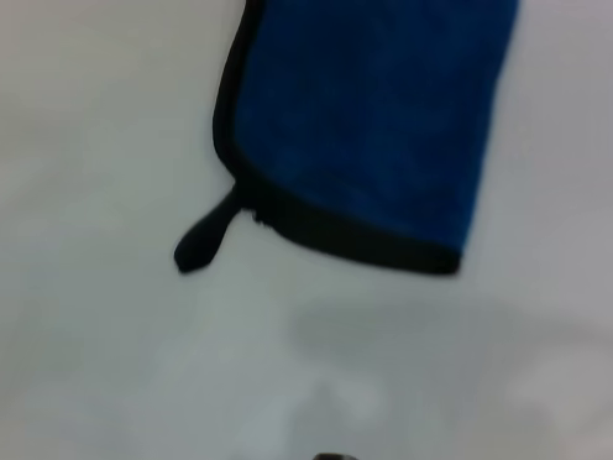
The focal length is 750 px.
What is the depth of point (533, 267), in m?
0.315
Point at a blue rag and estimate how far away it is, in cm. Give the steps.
Position in the image: (372, 123)
Opposite edges: (213, 135), (487, 137)
Span in pixels = sqrt((487 - 213)**2 + (137 - 135)**2) = 274 px
True span ~ 11.5 cm
Depth = focal length * true span / span in pixels = 750 * 11.5 / 274 = 31.5 cm
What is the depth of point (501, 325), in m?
0.314
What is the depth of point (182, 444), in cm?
31.8
